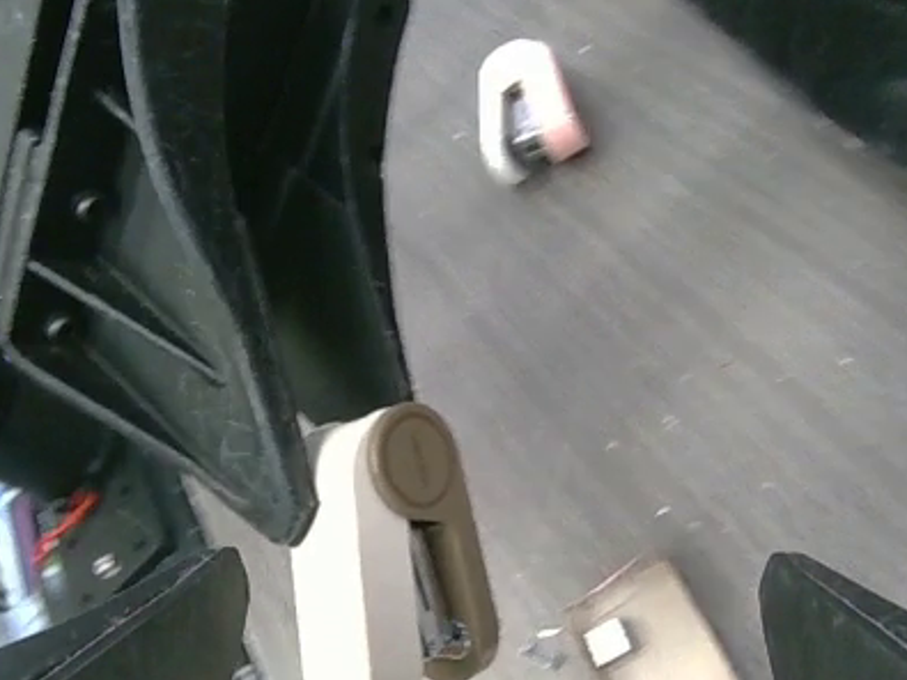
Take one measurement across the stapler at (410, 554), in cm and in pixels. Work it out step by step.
Physical span ~ 4.1 cm
Opposite edges: (294, 582), (478, 539)
Apparent span = sqrt((478 - 294)**2 + (582 - 539)**2) = 189 px
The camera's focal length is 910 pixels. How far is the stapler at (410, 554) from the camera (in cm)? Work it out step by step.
Distance from the camera = focal length * physical span / apparent span = 910 * 4.1 / 189 = 19.7 cm
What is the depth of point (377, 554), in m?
0.186
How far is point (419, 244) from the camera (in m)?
0.433
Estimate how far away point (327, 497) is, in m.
0.189
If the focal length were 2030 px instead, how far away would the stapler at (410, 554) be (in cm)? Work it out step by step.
Distance from the camera = focal length * physical span / apparent span = 2030 * 4.1 / 189 = 44.0 cm
